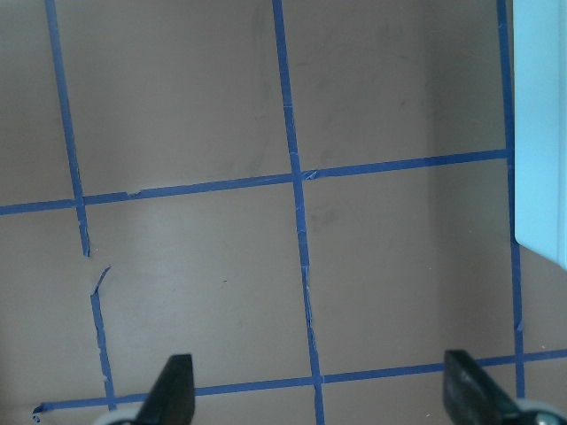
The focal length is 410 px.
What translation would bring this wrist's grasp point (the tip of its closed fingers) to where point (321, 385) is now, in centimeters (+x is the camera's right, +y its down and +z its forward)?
(3.1, 14.9, 33.2)

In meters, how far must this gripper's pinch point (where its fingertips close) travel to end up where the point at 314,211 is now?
0.31

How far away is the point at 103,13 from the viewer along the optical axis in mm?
441

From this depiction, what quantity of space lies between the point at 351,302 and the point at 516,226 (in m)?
0.20

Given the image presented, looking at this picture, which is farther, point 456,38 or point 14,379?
point 14,379

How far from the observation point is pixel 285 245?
1.546 feet

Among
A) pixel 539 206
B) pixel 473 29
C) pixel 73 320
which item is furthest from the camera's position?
pixel 73 320

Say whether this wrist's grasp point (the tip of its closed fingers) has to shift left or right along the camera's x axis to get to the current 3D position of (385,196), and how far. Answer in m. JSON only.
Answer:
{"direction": "right", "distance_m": 0.101}

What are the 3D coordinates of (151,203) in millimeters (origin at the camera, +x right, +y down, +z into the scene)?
(-151, -11, 466)

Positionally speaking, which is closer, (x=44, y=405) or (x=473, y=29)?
(x=473, y=29)

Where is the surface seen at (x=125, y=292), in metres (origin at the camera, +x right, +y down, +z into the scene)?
(-0.186, 0.093, 0.479)

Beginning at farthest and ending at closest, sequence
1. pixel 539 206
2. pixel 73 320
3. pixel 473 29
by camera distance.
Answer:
pixel 73 320
pixel 473 29
pixel 539 206

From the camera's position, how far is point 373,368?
0.49 m

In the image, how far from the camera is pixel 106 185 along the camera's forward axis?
0.46 metres

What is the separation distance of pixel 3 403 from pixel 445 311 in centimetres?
54.4

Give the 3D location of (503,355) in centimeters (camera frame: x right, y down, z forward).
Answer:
(25.8, 16.9, 48.6)

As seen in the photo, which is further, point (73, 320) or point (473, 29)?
point (73, 320)

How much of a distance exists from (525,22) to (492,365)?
1.253 ft

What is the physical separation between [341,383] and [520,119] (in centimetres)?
36.0

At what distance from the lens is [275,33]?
1.452 ft

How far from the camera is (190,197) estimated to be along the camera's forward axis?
0.47 metres

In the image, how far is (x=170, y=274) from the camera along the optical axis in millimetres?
476

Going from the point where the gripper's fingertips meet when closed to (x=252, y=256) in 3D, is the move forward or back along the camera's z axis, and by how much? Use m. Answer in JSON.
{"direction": "forward", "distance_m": 0.313}

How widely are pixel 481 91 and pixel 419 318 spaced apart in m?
0.26

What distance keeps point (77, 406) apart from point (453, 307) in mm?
465

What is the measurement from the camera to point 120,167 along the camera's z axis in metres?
0.46

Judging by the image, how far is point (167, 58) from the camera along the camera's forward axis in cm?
44.7
